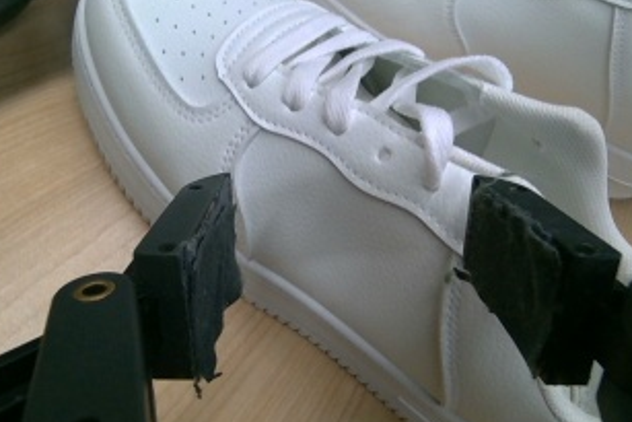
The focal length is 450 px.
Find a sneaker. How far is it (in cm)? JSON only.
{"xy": [235, 83], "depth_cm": 14.3}
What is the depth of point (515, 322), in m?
0.083
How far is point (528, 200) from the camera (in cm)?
8.7
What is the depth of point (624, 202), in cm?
29.4
